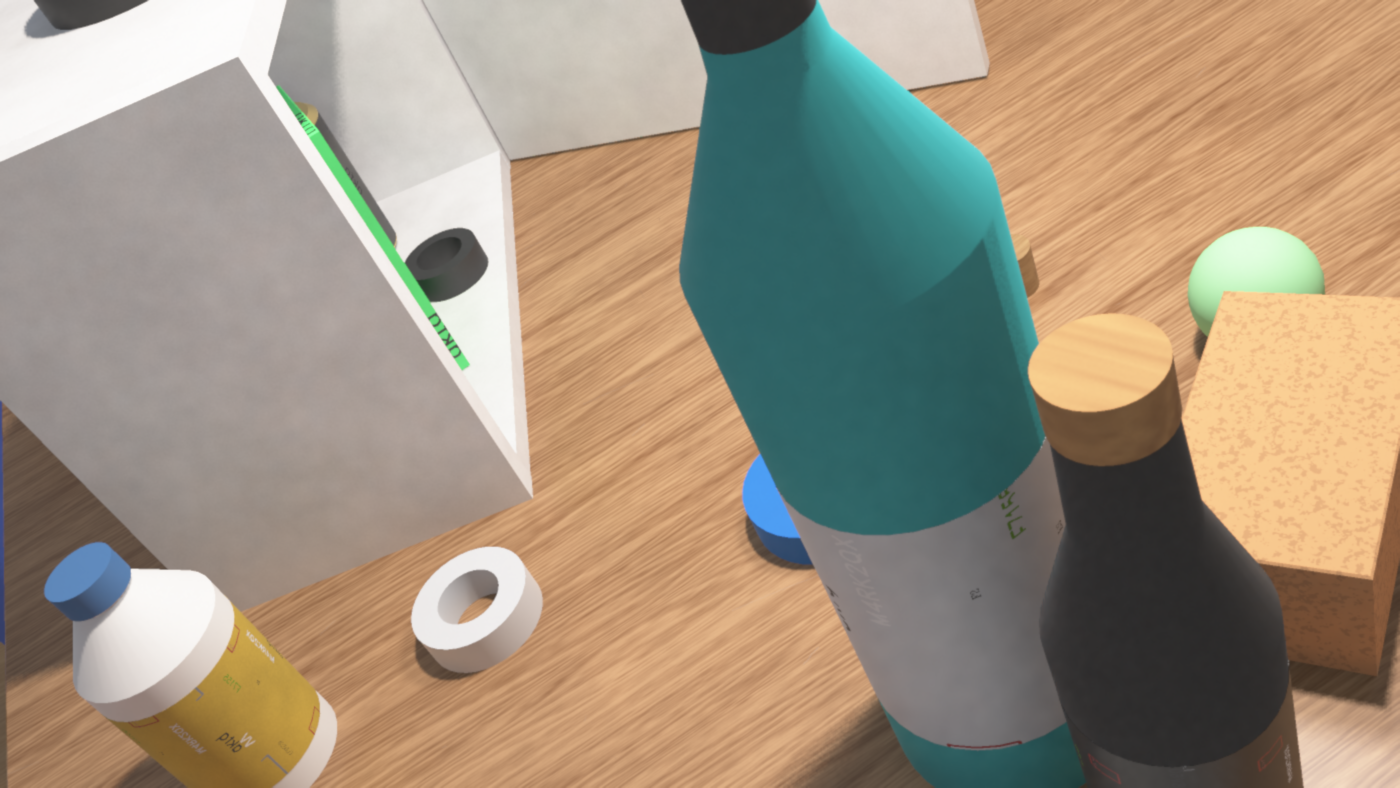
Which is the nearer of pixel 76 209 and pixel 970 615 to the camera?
pixel 970 615

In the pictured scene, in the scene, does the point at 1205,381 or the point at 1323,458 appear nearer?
the point at 1323,458

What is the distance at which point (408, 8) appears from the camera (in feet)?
2.840

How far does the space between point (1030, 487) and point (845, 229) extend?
0.353ft

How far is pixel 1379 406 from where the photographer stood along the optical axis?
46.0cm

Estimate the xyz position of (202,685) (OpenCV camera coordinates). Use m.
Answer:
(-0.206, 0.120, 0.539)

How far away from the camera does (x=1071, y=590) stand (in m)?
0.320

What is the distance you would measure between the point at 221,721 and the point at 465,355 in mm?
276

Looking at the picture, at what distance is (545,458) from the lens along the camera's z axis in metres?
0.698

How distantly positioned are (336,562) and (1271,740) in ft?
1.597

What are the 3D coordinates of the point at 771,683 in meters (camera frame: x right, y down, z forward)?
(0.030, 0.120, 0.539)

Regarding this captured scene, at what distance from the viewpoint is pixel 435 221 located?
89.7 centimetres

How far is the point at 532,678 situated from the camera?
23.18 inches

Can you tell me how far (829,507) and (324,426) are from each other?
340mm

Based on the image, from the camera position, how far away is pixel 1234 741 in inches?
12.84

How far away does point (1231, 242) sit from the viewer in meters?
0.549

